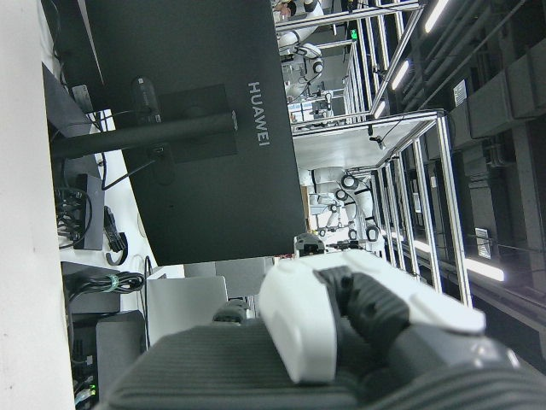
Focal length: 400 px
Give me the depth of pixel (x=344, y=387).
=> Approximately 8.3 centimeters.
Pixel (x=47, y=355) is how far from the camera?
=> Approximately 48.9 centimeters.
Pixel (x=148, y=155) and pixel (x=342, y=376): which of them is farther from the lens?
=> Pixel (x=148, y=155).
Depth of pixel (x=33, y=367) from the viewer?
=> Approximately 46.1 centimeters.
